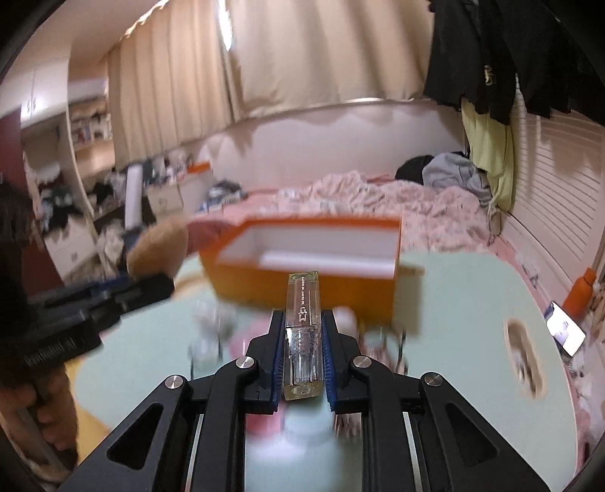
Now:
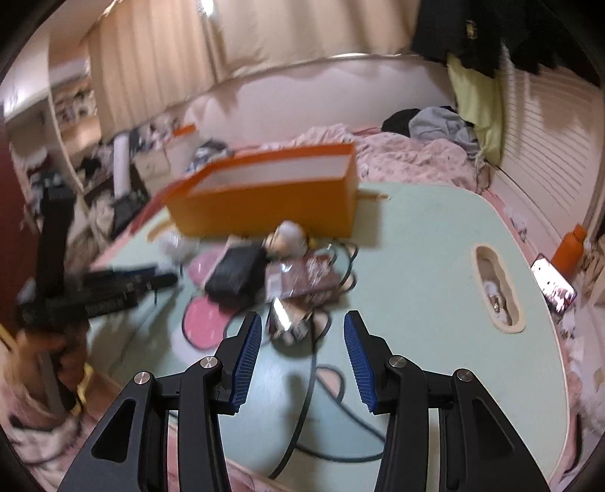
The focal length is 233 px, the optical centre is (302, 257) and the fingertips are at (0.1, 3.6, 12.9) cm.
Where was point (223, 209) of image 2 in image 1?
[270, 283]
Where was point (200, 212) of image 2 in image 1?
[242, 281]
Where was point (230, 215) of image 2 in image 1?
[274, 289]
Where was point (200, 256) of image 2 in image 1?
[243, 332]
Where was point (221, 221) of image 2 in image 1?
[263, 293]
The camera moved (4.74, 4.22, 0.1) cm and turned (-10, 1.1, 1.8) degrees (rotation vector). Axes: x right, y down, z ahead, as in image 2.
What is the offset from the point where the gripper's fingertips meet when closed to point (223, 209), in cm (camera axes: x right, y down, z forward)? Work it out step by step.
Match in image 1: (270, 283)
Lens distortion: too large to triangulate
Estimated depth ≈ 24.7 cm
Right of the camera ≈ -8.9 cm
Down from the camera ≈ -5.4 cm
Offset = (right, down, depth) − fingertips = (-8.9, -5.4, 24.7) − (0.1, 3.6, 12.9) = (-9.0, -9.0, 11.8) cm
Is that point where the fingertips would close? no
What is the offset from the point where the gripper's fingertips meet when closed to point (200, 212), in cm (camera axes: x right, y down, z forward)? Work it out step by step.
Match in image 1: (242, 281)
Lens distortion: too large to triangulate
Estimated depth ≈ 25.9 cm
Right of the camera ≈ -12.3 cm
Down from the camera ≈ -5.5 cm
Offset = (right, down, depth) − fingertips = (-12.3, -5.5, 25.9) − (0.1, 3.6, 12.9) = (-12.4, -9.1, 13.0) cm
Is that point where the fingertips would close? no
